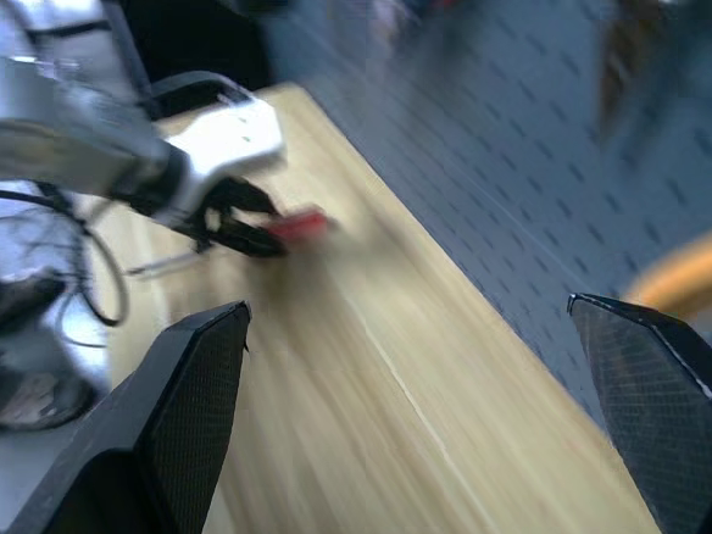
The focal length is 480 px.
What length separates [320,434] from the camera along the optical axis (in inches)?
12.66

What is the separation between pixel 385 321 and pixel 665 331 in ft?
0.999

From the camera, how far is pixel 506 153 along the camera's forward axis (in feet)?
0.946

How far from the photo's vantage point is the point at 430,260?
0.415 m

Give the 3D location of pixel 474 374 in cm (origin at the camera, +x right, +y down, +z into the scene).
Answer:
(8.6, 7.8, 34.2)

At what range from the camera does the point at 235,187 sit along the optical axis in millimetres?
373

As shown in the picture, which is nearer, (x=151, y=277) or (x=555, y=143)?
(x=555, y=143)

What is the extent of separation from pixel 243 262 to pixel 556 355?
269 millimetres

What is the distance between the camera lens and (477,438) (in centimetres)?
31.3

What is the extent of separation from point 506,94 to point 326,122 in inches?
13.02

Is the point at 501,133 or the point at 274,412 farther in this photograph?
the point at 274,412

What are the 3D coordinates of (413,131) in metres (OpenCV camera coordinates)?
(0.046, -0.108, 0.383)

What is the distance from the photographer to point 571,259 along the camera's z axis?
0.275m

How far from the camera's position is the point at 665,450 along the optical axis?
0.072m

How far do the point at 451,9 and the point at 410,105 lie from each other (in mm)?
97

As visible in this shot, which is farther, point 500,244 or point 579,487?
point 500,244

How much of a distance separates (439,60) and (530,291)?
0.165 m

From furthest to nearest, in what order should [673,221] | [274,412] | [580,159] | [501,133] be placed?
[274,412], [501,133], [580,159], [673,221]

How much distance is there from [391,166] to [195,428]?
0.402 m

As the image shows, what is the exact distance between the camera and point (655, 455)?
7.4 centimetres

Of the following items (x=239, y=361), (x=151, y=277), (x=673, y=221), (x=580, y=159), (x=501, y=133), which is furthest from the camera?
(x=151, y=277)

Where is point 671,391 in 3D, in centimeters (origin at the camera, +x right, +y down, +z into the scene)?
(4.7, 1.9, 7.0)

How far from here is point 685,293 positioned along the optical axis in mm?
140
